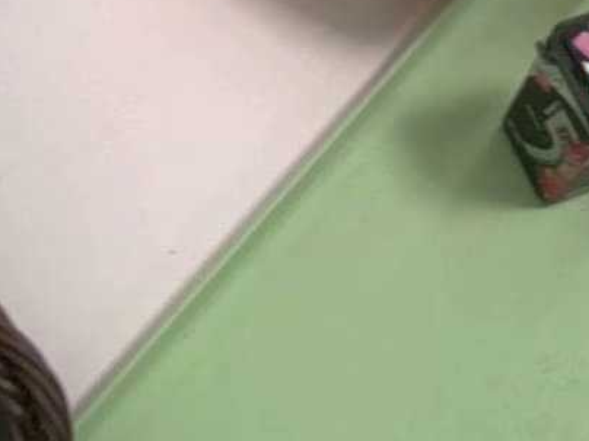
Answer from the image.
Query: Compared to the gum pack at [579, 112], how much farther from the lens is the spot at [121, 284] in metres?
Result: 0.057 m
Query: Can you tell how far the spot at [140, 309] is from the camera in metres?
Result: 0.370 m
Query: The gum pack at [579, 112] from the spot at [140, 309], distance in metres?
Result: 0.177 m
